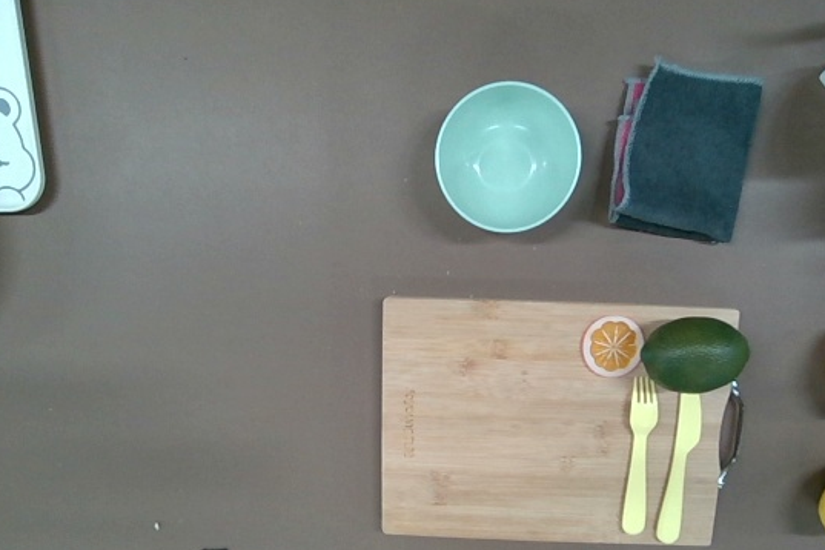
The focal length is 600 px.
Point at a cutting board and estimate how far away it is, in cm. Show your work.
Pixel: (506, 440)
Opposite edges: (553, 539), (561, 303)
Size in pixels = sqrt((561 - 553)^2 + (539 - 303)^2) = 236 px
True size: about 23.5 cm
Distance from the camera = focal length * true size / size in pixels = 600 * 23.5 / 236 = 59.7 cm
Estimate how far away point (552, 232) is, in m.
0.547
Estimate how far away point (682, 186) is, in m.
0.513
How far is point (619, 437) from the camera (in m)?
0.566
